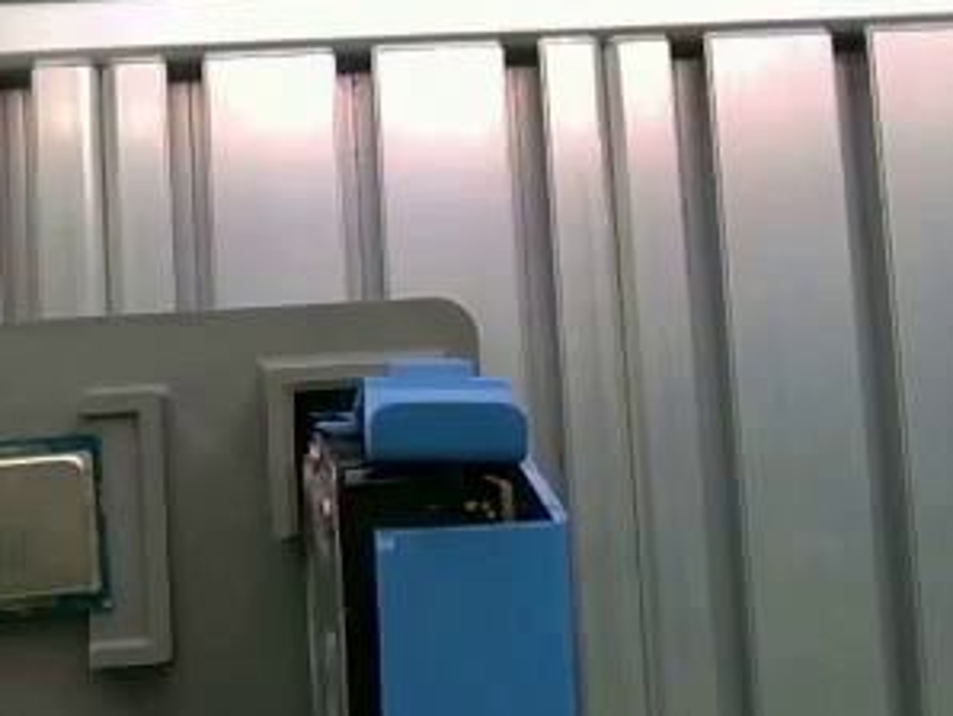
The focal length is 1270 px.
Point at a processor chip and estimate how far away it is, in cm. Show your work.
Pixel: (14, 500)
Opposite edges: (10, 442), (25, 614)
Size in the image = √((25 - 10)² + (614 - 442)²) = 173 px
Physical size ≈ 3.6 cm
Depth = focal length · physical size / size in the image = 1270 · 3.6 / 173 = 26.4 cm
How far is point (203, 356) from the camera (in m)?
0.279
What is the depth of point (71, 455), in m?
0.265
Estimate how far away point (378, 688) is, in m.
0.130
